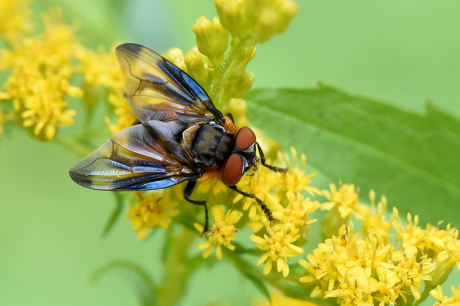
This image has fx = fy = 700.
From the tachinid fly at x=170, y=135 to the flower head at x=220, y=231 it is 0.7 centimetres.
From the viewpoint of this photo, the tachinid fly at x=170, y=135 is 4.5 centimetres away.
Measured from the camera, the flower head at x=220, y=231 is 4.4 centimetres away.
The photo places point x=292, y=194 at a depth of 4.6 centimetres.
